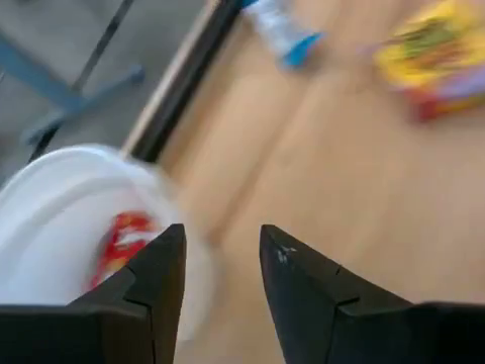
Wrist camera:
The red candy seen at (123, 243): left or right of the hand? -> Left.
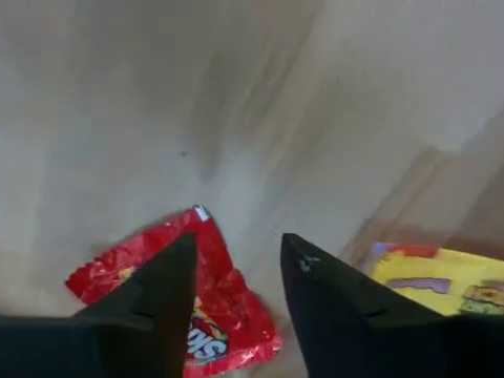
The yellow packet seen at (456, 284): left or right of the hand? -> Right.
